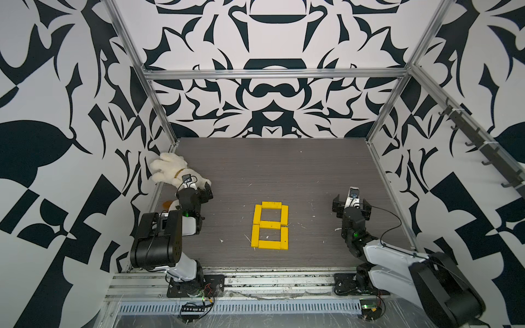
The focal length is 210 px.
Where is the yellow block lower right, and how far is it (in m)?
(284, 232), 0.877 m
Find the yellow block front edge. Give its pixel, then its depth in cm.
(264, 245), 84.5 cm
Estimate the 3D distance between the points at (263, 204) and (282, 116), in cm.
50.5
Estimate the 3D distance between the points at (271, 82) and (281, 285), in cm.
87.2
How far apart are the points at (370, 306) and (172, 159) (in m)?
1.003
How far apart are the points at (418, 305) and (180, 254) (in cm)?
58.1
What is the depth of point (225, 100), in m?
1.073
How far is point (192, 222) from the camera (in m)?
0.683
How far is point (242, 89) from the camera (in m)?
1.033
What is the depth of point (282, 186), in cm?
103.6
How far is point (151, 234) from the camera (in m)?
0.518
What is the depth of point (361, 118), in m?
1.168
